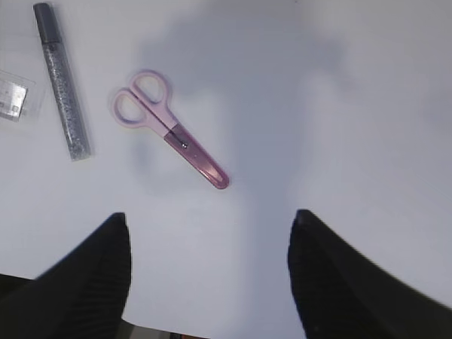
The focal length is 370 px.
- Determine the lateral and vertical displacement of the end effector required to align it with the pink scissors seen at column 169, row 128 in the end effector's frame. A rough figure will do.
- Left by 3 cm, then down by 4 cm.
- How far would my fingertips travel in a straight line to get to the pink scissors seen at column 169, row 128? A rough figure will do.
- 20 cm.
